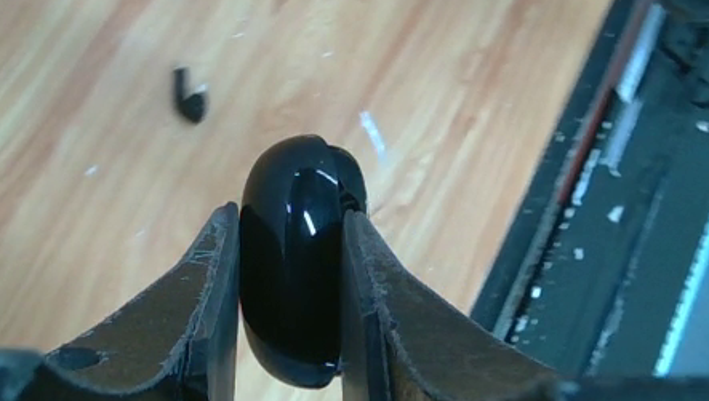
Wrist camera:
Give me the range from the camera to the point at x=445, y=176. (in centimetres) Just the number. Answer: 43
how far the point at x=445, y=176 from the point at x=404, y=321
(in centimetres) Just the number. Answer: 34
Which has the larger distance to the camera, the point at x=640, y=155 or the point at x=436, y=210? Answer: point at x=640, y=155
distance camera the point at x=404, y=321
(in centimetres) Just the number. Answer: 9
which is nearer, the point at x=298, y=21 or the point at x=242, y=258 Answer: point at x=242, y=258
